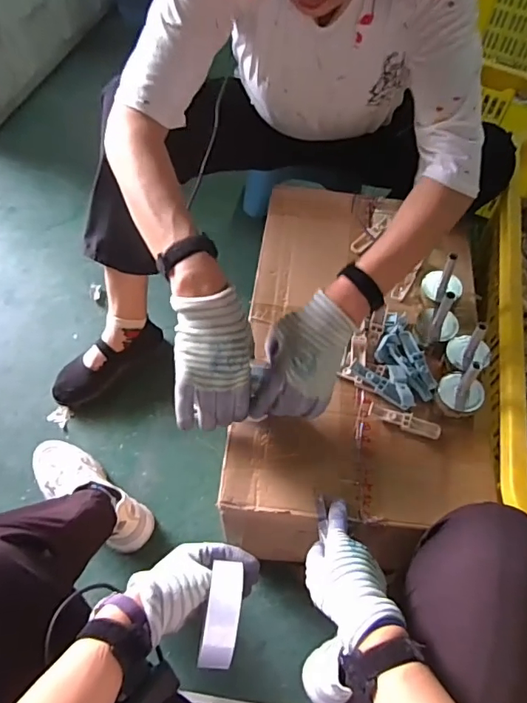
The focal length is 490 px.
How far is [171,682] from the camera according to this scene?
18.20 inches

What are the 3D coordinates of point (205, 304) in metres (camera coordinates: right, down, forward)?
(-0.061, -0.048, 0.547)

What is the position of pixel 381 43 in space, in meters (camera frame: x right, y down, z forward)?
(0.159, -0.401, 0.671)

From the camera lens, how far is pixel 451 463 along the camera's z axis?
631 millimetres

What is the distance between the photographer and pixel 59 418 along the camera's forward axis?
3.174 ft

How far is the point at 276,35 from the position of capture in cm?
68.7

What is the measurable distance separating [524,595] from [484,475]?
0.669 ft

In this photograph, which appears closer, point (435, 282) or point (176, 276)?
point (176, 276)

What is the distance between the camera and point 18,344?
1035 mm

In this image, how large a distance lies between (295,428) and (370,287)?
206mm

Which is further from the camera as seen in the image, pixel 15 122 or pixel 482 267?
pixel 15 122

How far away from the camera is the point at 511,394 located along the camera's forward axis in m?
0.615

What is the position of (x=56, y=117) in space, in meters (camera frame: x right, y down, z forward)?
(-0.561, -0.631, 1.442)

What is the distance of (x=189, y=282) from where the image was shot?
542 millimetres

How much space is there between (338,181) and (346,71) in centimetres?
52.7

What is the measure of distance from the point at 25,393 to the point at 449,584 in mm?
835

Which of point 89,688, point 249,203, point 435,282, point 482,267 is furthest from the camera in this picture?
point 249,203

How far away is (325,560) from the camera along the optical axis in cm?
50.8

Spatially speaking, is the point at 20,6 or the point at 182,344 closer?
the point at 182,344

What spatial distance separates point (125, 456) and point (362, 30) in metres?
0.783

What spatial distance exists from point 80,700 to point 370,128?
0.886 metres

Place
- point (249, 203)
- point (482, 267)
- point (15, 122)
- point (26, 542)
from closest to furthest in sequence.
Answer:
point (26, 542), point (482, 267), point (249, 203), point (15, 122)

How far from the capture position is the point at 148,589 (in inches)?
18.51
